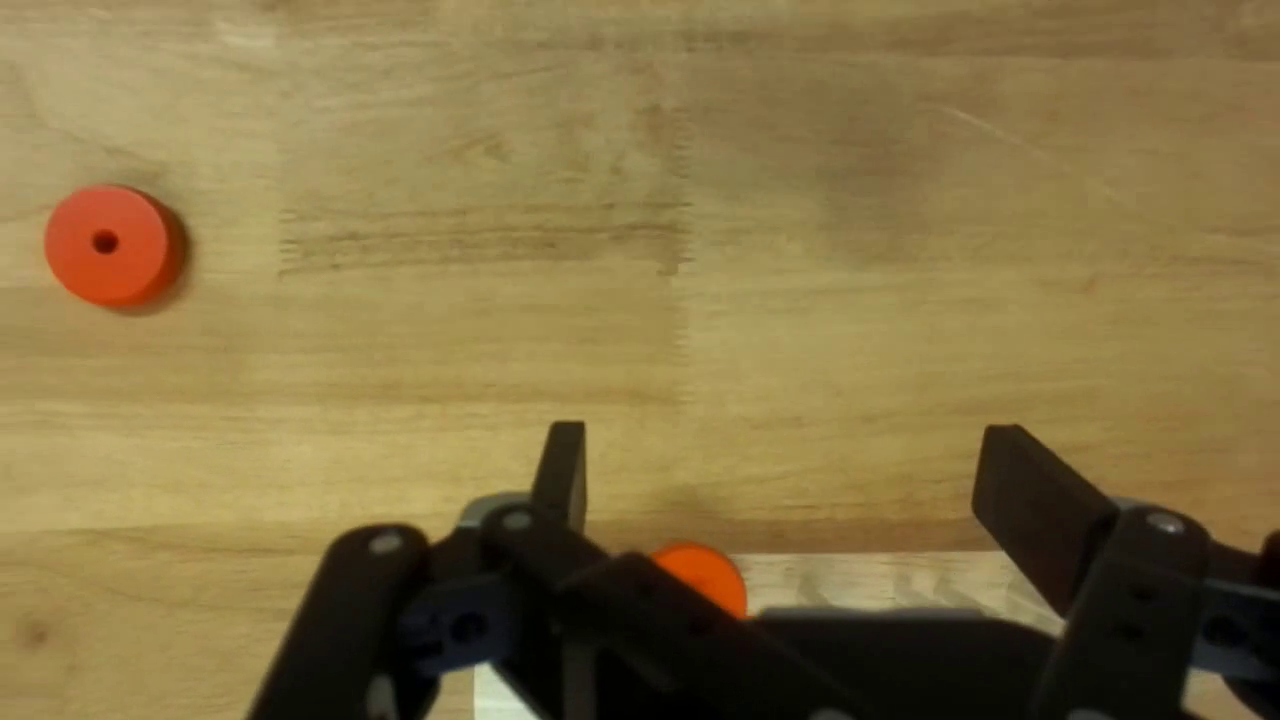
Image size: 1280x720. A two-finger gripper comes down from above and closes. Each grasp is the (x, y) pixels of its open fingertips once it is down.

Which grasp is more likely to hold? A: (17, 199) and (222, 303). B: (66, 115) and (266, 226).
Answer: A

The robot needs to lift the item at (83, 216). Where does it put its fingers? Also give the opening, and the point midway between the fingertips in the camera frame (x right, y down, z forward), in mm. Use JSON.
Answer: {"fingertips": [[95, 339], [152, 160]], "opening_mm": 58, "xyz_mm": [-161, -36, 229]}

